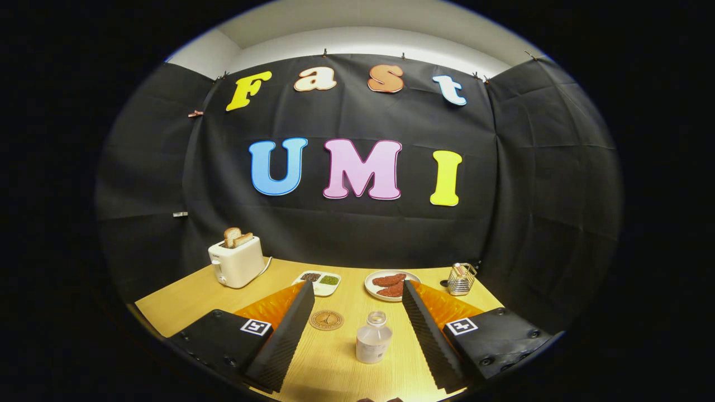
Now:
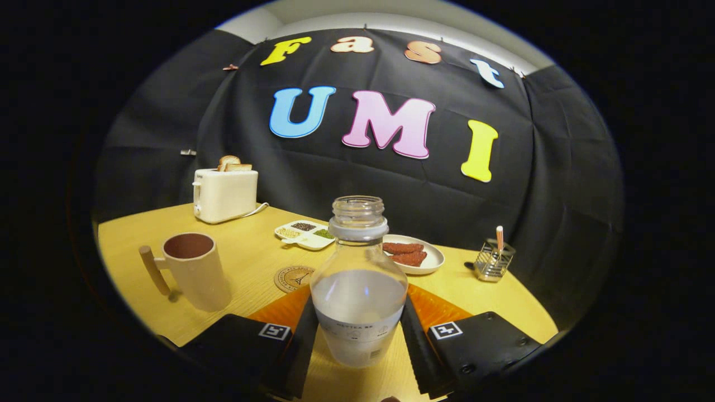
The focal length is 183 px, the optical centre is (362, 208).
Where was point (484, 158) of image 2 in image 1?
[450, 185]
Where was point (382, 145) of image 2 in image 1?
[359, 193]
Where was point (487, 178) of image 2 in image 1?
[455, 202]
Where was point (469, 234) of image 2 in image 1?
[445, 251]
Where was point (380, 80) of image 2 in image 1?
[347, 123]
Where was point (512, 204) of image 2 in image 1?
[482, 216]
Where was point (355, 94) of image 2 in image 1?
[327, 144]
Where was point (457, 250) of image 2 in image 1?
[434, 269]
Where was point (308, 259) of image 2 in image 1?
[325, 304]
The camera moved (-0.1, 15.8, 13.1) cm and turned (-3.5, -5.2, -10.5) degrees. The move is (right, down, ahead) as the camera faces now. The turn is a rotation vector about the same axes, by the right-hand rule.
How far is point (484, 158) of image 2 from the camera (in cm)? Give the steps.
Same point in image 1: (450, 185)
Lens distortion: too large to triangulate
Depth ~ 63.0 cm
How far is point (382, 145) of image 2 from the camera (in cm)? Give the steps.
Same point in image 1: (359, 193)
Lens distortion: too large to triangulate
Depth ~ 66.9 cm
